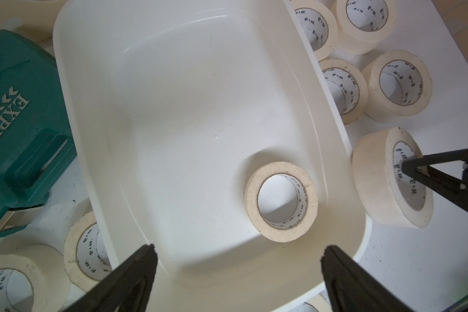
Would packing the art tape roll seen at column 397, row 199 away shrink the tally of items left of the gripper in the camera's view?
No.
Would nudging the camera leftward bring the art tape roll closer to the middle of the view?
No.
